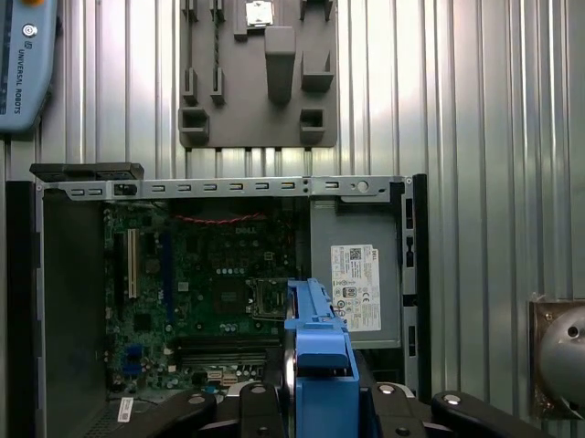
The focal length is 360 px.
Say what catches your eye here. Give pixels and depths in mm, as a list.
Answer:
- disk (320, 364): 123 mm

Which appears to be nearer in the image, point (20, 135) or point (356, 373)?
point (356, 373)

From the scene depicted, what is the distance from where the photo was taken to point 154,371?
0.455 metres

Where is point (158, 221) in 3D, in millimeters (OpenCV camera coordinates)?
(-171, -3, 459)

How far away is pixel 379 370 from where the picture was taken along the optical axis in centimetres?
32.6

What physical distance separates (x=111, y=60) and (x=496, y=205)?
560mm

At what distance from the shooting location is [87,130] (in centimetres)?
47.9

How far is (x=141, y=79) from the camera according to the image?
482mm

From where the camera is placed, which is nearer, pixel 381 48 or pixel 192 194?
pixel 192 194

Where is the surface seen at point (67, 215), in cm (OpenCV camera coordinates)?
(-22.6, -0.8, 35.9)

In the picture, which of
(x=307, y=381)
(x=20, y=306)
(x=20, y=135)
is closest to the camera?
(x=307, y=381)

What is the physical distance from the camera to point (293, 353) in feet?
0.439

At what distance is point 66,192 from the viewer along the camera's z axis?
30.4 centimetres

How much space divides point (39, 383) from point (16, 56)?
1.280ft

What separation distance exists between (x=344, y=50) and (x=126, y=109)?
1.002 feet

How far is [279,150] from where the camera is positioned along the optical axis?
486mm

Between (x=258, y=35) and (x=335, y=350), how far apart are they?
466 millimetres

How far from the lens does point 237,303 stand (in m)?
0.460
